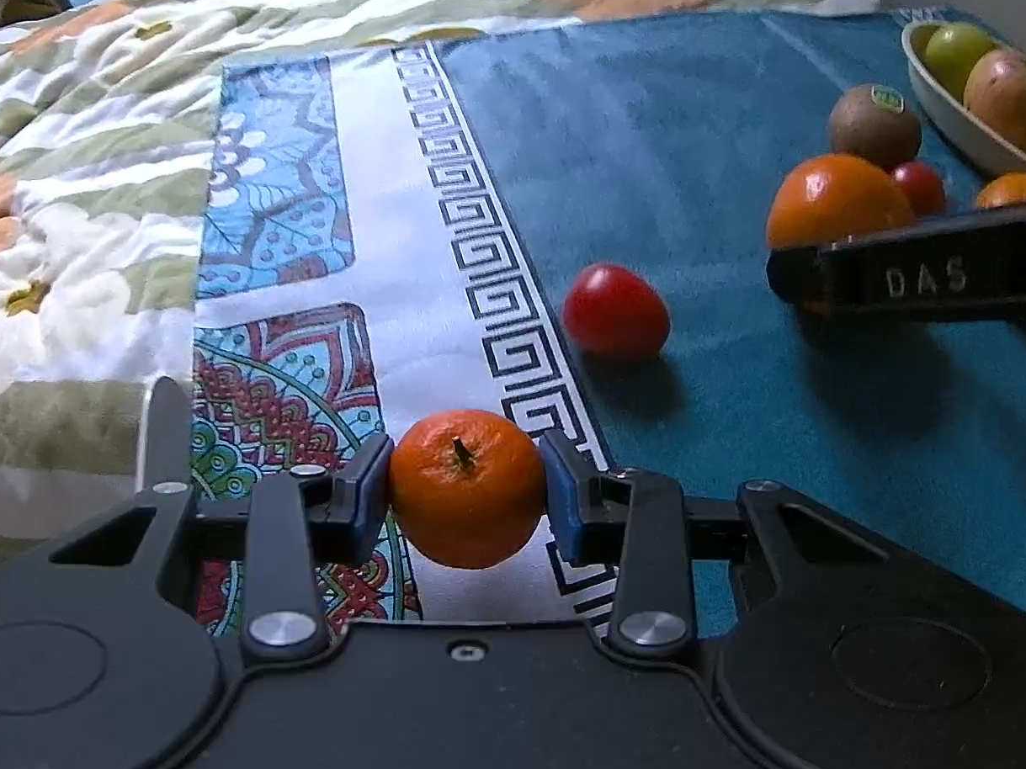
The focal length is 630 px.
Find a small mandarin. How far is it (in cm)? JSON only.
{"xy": [466, 485], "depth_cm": 12.4}
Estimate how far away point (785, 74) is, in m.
0.33
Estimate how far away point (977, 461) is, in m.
0.17
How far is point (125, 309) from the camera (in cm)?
48.8
